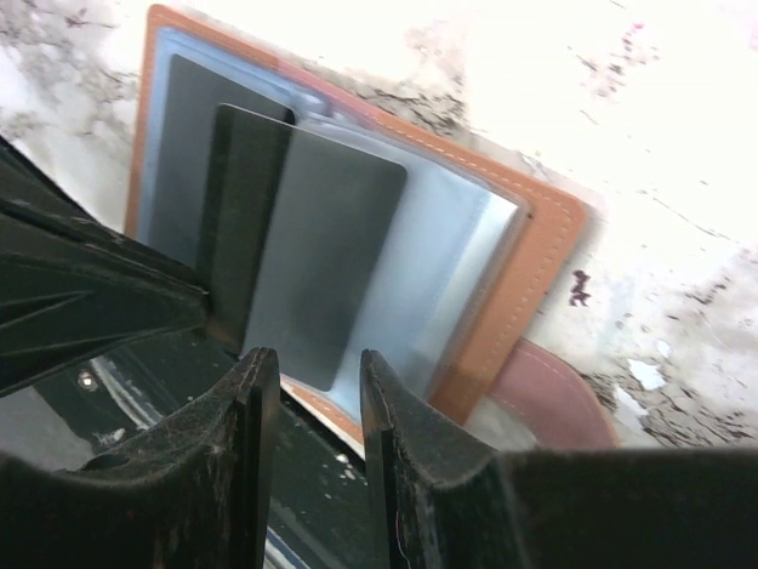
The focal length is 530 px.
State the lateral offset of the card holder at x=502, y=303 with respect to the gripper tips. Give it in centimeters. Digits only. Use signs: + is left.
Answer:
-5
